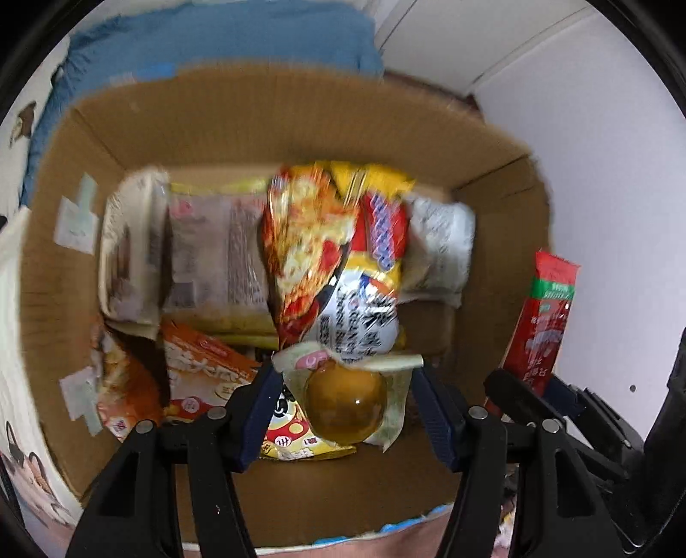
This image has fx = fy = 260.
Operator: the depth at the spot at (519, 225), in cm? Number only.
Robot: 16.2
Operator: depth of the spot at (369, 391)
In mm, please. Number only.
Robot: 97
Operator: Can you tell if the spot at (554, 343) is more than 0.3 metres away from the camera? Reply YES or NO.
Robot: NO
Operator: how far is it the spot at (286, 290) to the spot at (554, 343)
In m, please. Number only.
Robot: 0.157
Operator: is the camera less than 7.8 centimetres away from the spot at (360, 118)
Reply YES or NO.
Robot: NO
